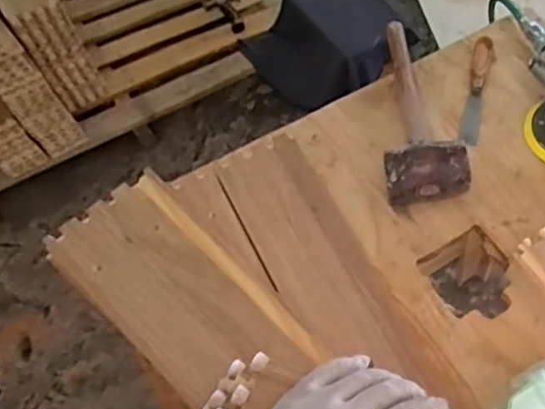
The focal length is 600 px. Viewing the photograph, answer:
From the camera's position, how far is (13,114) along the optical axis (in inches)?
60.85

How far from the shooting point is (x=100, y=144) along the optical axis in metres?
1.706

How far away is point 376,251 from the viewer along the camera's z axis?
2.196 feet

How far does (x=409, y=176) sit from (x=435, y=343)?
185 millimetres

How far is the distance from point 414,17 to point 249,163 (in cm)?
138.3

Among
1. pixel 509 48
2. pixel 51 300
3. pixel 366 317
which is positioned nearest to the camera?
pixel 366 317

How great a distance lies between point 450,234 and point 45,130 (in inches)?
46.76

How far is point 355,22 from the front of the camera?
1507 mm

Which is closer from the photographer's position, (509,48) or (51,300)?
(509,48)

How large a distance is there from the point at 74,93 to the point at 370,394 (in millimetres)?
1468

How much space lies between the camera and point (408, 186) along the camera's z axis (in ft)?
2.123

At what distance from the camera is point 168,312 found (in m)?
0.564

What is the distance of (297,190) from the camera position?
66.2 cm

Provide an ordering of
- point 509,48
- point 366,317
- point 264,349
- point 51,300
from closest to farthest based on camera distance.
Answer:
point 264,349
point 366,317
point 509,48
point 51,300

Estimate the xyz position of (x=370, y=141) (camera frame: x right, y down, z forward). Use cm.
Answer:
(12.3, -7.8, 74.6)

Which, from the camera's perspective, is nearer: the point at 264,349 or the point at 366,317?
the point at 264,349

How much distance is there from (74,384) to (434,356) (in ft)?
3.504

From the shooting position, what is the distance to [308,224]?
0.648 m

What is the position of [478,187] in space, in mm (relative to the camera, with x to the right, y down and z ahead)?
(243, -23, 678)

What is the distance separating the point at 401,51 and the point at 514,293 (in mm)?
362

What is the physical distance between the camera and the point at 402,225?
67.4cm

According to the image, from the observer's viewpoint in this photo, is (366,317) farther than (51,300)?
No

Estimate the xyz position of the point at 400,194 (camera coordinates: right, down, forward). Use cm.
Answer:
(14.1, -1.2, 65.2)
